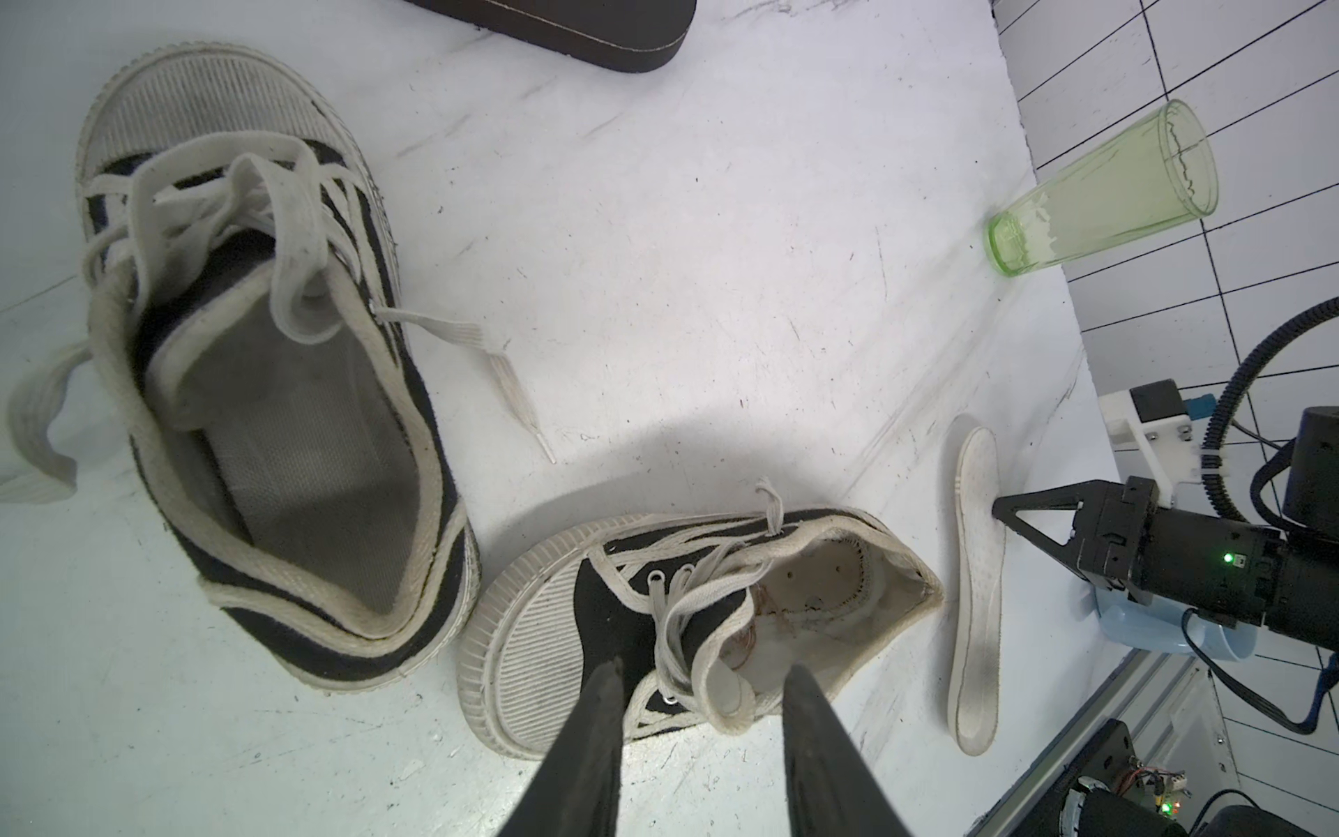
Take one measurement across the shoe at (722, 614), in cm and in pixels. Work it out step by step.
True span ≈ 23.1 cm
Opposite edges: (458, 677), (925, 566)
Apparent span = √((925 - 458)² + (677 - 566)²) = 480 px
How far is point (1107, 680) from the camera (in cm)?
45.6
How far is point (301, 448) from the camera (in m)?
0.17
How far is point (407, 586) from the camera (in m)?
0.15
